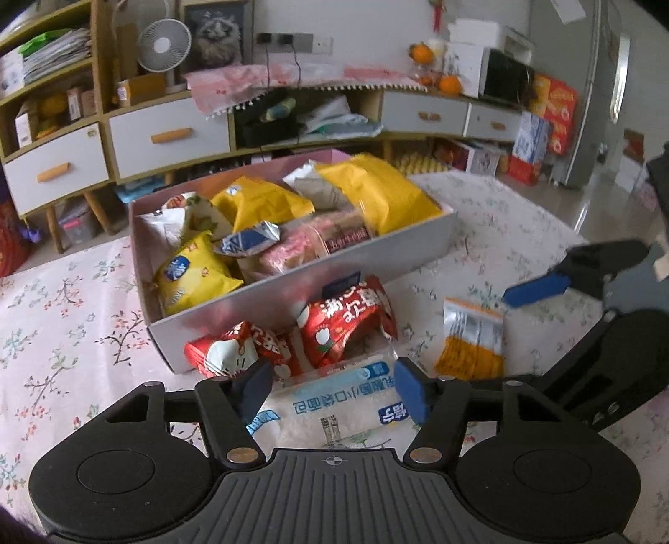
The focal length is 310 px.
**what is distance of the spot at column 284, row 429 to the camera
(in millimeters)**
Around 137 millimeters.

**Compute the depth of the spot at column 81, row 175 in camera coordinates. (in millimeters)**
Around 643 millimeters.

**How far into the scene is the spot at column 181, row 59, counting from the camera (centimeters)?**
Around 67.9 centimeters.

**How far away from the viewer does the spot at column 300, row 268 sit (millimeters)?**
Around 181 millimeters.

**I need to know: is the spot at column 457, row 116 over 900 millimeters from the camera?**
Yes.

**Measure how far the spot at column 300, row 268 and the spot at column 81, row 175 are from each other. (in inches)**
Around 36.0 inches.

